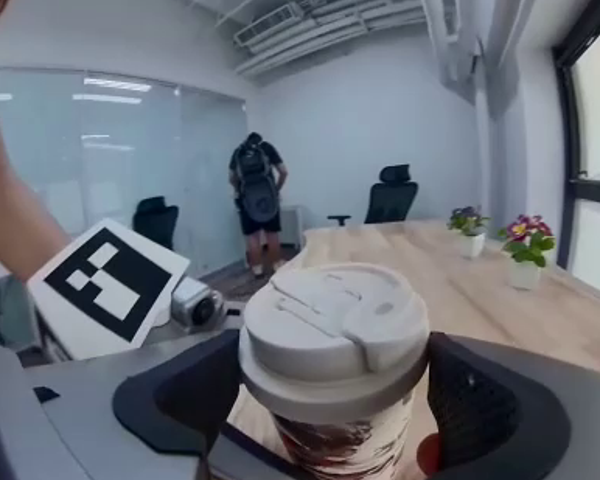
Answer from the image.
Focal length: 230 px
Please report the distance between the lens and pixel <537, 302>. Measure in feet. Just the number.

1.0

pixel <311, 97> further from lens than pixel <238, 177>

Yes.

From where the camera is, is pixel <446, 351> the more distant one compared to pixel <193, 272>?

No.

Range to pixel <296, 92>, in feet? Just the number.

10.0

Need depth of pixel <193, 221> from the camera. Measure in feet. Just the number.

9.9

